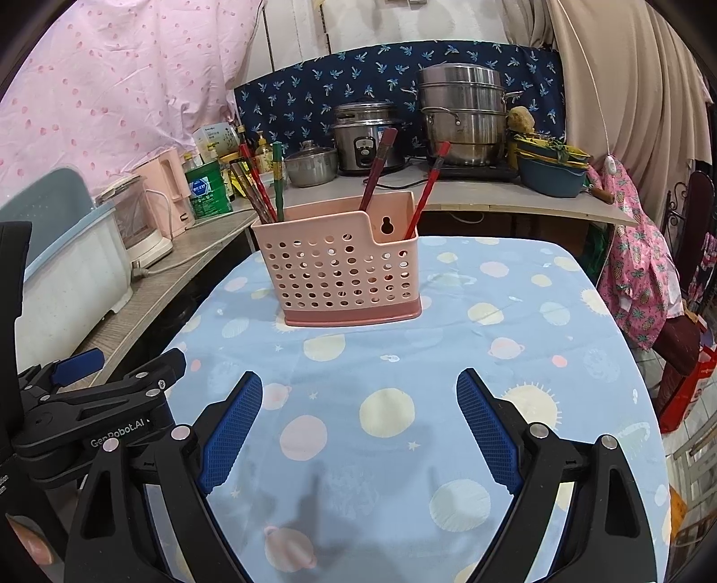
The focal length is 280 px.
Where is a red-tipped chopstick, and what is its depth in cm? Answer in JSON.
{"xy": [444, 148], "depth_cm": 27.8}
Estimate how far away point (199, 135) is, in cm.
85.0
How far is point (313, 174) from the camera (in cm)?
84.0
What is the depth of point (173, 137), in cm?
69.7
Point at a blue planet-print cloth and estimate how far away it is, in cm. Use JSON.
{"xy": [359, 476], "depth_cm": 20.0}
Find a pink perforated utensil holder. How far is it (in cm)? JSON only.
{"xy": [339, 264], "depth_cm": 30.6}
